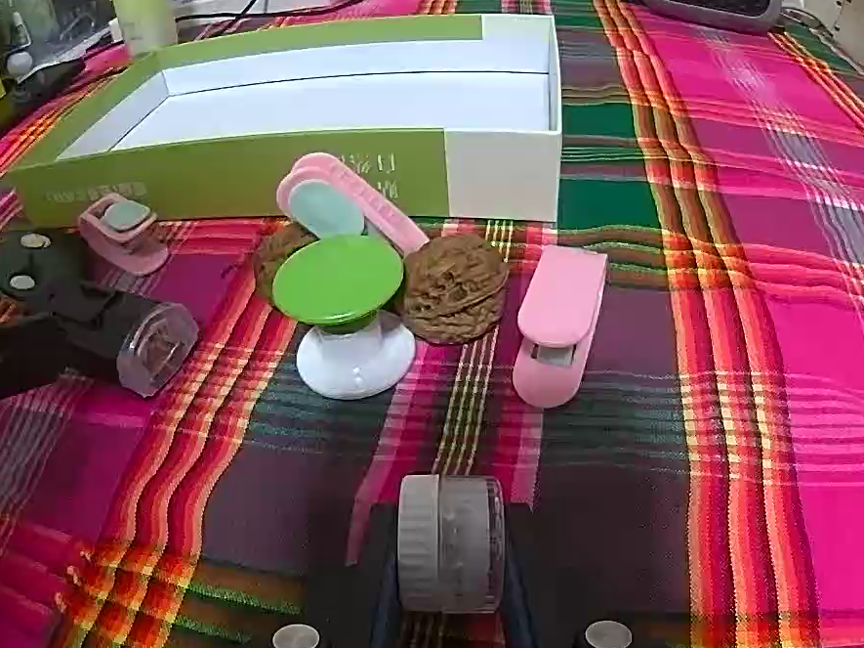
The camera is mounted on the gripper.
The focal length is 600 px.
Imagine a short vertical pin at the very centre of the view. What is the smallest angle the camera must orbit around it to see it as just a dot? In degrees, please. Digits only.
46
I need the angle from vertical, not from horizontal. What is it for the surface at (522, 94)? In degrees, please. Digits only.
88
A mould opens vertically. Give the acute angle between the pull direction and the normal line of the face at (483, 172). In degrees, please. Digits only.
90
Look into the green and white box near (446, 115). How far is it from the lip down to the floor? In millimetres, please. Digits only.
34
